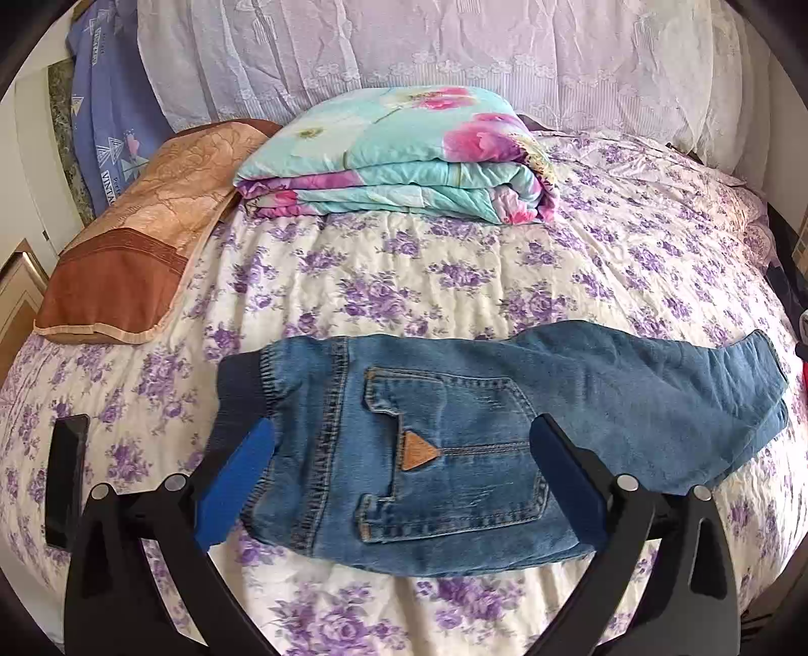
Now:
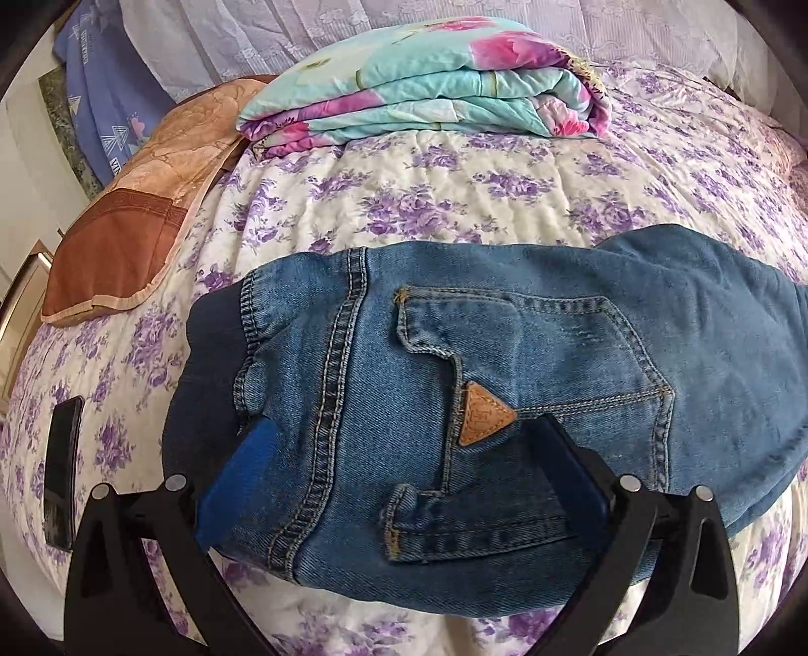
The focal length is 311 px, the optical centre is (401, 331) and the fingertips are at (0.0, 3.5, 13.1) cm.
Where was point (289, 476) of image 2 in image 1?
[300, 487]
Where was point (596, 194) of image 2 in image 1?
[527, 284]
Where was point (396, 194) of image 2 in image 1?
[367, 279]
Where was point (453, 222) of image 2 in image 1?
[409, 310]
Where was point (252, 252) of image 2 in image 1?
[252, 317]
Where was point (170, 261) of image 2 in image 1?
[175, 307]
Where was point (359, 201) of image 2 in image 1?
[338, 281]
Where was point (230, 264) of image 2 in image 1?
[233, 323]
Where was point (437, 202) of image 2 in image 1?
[398, 289]
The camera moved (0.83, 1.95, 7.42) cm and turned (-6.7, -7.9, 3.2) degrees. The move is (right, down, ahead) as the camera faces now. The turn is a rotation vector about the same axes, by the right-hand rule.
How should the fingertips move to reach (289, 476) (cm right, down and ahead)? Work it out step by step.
Same point in image 1: (300, 487)
Lens distortion: significant, but it mostly cancels in the depth
Corrected for the turn = (300, 487) rotated by (6.7, 7.9, -3.2) degrees = (356, 444)
Shift in x = 356 − 289 = 67 px
Pixels from centre = 356 − 401 = -45 px
Depth = (focal length × move right − pixels from centre × move ahead) / shift = (311 × 0.83 − (-45) × 7.42) / 67 = (258.13 − (-333.9)) / 67 = 592.03 / 67 = 8.8 cm
Right of the camera ≈ -3.6 cm
Down from the camera ≈ 4.7 cm
From the fingertips = (right, down, depth) − fingertips = (-3.6, 4.7, 8.8) − (0.0, 3.5, 13.1) = (-3.6, 1.2, -4.3) cm
Between the fingers? maybe
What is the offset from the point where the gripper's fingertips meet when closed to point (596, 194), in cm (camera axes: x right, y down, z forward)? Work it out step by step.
Same point in image 1: (527, 284)
Lens distortion: too large to triangulate
Estimated depth ≈ 19.5 cm
Right of the camera ≈ 15.6 cm
Down from the camera ≈ -11.0 cm
From the fingertips = (right, down, depth) − fingertips = (15.6, -11.0, 19.5) − (0.0, 3.5, 13.1) = (15.6, -14.5, 6.4) cm
Between the fingers? no
